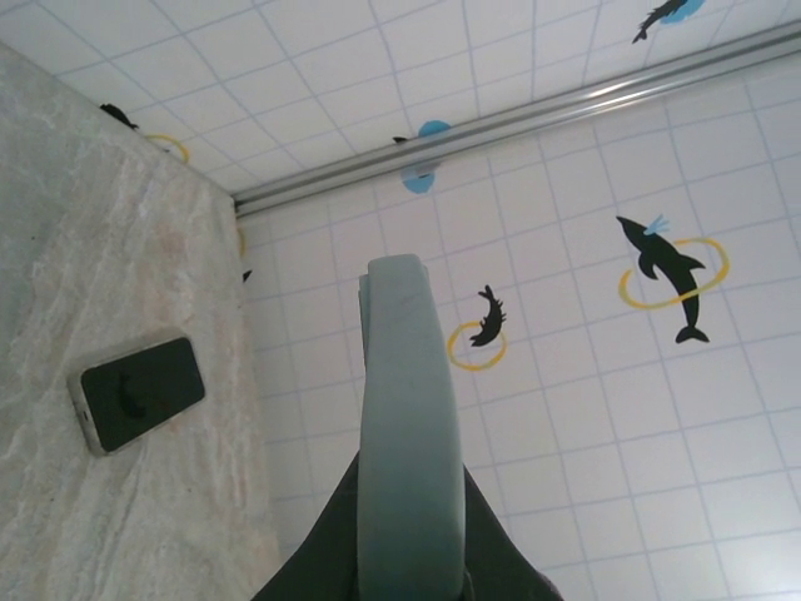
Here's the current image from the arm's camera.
[request] Tapping the pale-cased phone on its right edge sends it which way, toward the centre or away from the centre of the image?
[reply] Away from the centre
[request] A person stands in front of the camera, facing it. Which of their hands, right or left, is nearer to the pale-cased phone?
[reply] Right
